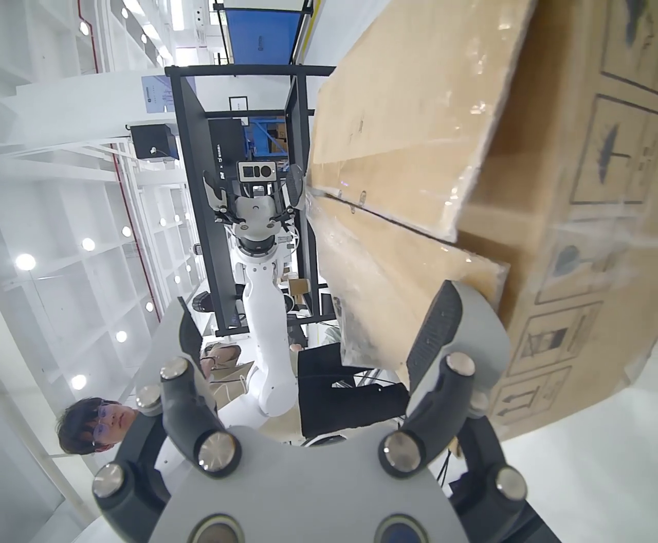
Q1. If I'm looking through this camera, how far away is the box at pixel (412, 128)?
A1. 4.5 inches

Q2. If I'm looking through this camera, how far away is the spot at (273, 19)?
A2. 106.2 inches

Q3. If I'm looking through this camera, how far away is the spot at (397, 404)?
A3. 41.5 inches

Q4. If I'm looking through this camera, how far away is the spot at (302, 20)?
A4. 107.3 inches

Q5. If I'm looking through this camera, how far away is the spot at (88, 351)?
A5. 145.6 inches

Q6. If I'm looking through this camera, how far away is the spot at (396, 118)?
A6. 5.0 inches

